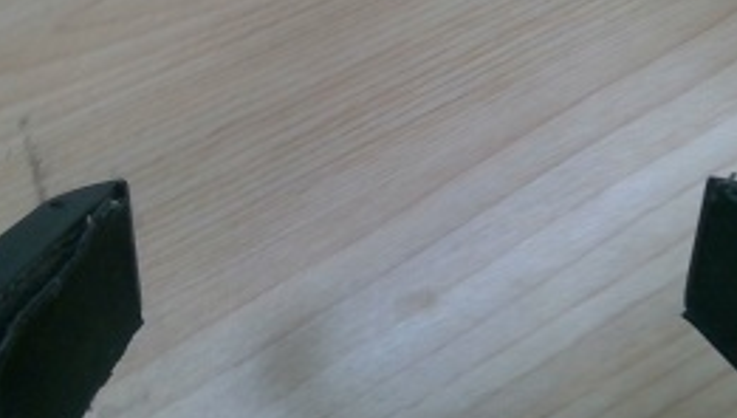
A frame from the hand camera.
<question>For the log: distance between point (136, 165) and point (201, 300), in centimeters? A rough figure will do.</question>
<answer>They're about 4 centimeters apart.</answer>
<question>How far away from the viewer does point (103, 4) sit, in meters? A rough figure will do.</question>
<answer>Maybe 0.18 meters.</answer>
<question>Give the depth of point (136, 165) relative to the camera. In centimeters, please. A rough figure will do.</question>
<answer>Maybe 16 centimeters.</answer>
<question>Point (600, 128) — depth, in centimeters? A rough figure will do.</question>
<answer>It's roughly 15 centimeters from the lens.</answer>
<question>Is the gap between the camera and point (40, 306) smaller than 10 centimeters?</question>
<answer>Yep</answer>
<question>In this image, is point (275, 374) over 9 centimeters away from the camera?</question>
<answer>Yep</answer>
